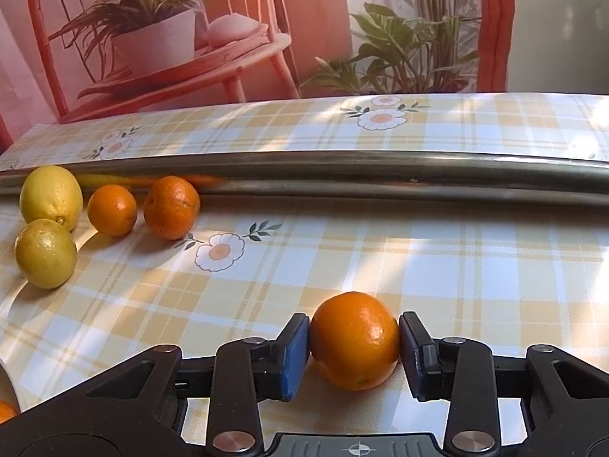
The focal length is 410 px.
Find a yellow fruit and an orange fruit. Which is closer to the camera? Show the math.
Yellow fruit: at (44, 250), depth ≈ 20.3 cm
Orange fruit: at (353, 331), depth ≈ 12.8 cm
Comparison: 12.8 < 20.3
Closer: orange fruit
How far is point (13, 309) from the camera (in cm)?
21.4
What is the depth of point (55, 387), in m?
0.169
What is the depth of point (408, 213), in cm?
22.8
